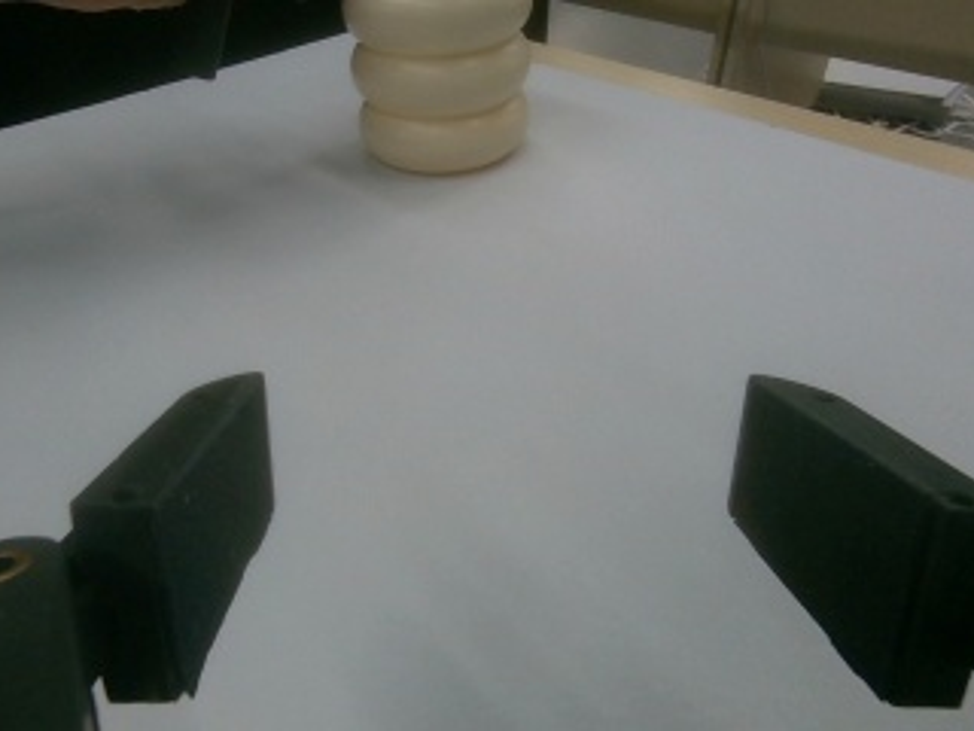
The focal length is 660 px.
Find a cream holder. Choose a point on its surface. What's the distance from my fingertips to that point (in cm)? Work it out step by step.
Where the fingertips would meet: pixel (492, 403), depth: about 11.2 cm
Cream holder: pixel (442, 50), depth: about 33.8 cm
Ahead = object depth - fingertip depth = 33.8 - 11.2 = 22.6 cm
Right of the fingertips: about -0.8 cm
Down from the fingertips: about -16.8 cm
Straight-line distance = sqrt(ahead^2 + right^2 + down^2) = sqrt(22.6^2 + (-0.8)^2 + (-16.8)^2) = 28.2 cm
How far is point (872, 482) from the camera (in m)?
0.077
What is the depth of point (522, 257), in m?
0.316
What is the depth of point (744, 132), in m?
0.406
